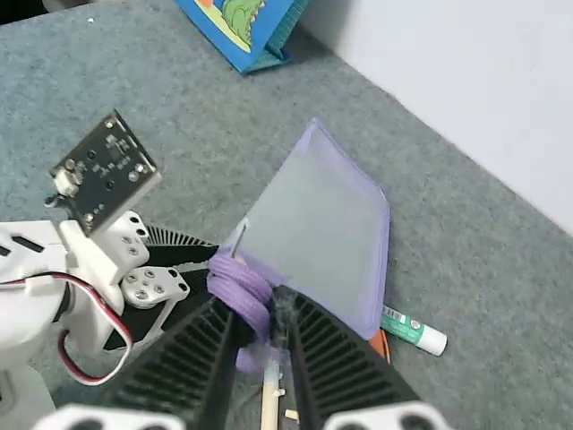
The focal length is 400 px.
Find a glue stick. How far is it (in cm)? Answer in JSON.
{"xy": [407, 329], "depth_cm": 34.7}
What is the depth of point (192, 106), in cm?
49.0
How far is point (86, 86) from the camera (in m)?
0.481
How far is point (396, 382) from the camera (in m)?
0.085
